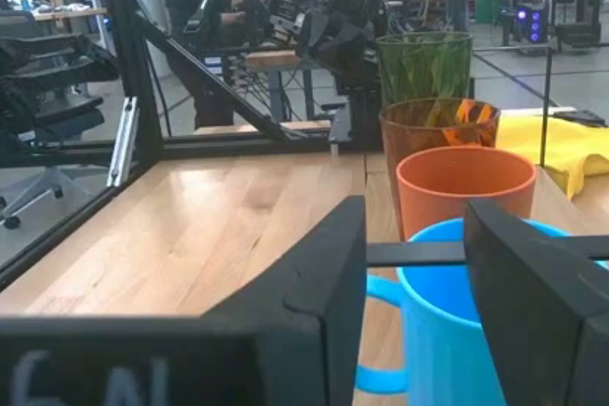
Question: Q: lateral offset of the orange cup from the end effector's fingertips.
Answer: Right 4.8 cm

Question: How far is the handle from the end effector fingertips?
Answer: Approximately 15.2 cm

